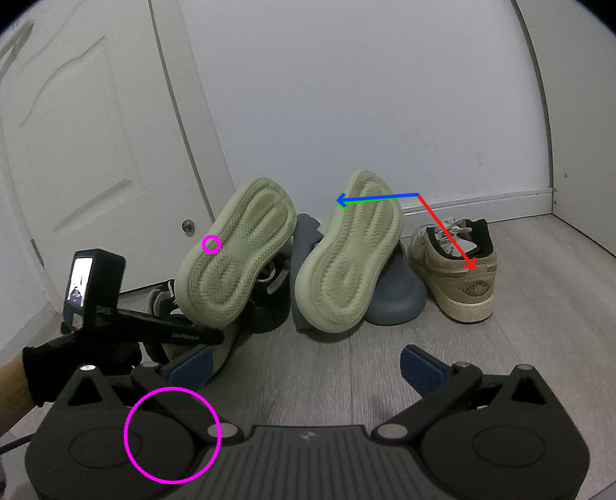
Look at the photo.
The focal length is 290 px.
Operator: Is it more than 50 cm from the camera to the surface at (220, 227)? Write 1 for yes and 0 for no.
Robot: 0
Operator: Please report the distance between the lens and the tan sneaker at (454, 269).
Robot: About 34.0 cm from the camera.
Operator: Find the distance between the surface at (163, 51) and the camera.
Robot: 45.5 cm.
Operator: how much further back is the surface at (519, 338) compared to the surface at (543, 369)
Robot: by 5.7 cm
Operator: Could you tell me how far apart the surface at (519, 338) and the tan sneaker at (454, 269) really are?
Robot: 12.3 cm
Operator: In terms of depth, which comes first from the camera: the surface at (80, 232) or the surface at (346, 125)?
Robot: It's the surface at (346, 125).
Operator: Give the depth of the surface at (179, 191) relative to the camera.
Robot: Looks like 59.5 cm.
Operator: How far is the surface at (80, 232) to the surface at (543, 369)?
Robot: It's about 107.9 cm.
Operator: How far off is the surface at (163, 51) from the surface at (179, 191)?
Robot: Looks like 34.0 cm.
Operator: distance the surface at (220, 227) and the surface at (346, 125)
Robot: Straight line: 34.0 cm.
